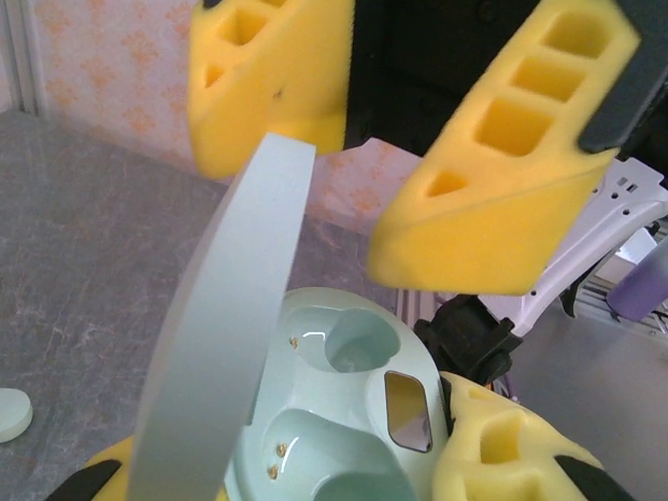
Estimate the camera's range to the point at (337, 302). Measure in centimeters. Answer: ~9.3 centimeters
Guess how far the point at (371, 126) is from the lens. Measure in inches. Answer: ~6.0 inches
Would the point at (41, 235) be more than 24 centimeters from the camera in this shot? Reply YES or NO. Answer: YES
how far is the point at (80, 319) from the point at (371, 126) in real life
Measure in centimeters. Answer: ~43.9 centimeters
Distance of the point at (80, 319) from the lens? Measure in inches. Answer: ~18.0 inches
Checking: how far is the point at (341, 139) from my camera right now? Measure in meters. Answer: ~0.135 meters
